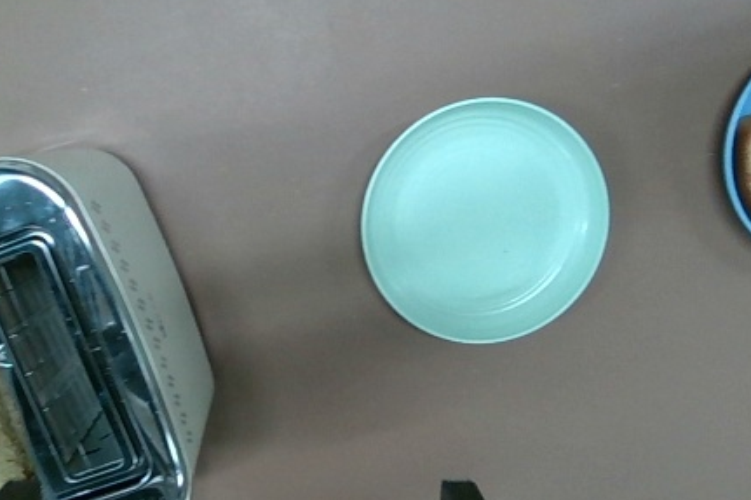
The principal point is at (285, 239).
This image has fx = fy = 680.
1. Please report the offset of the toaster from the fingertips as a signed x, y, z triple in centimeters along the camera axes x right, y down, z forward.
(-12.5, -5.7, 20.9)
